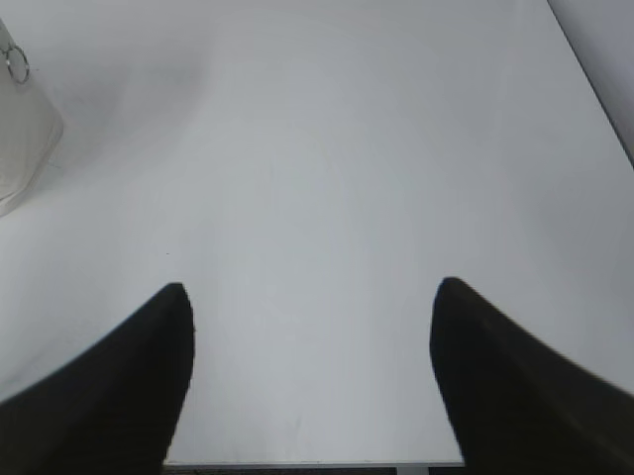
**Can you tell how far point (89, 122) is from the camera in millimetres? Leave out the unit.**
430

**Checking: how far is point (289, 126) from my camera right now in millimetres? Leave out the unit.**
420

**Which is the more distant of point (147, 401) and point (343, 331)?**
point (343, 331)

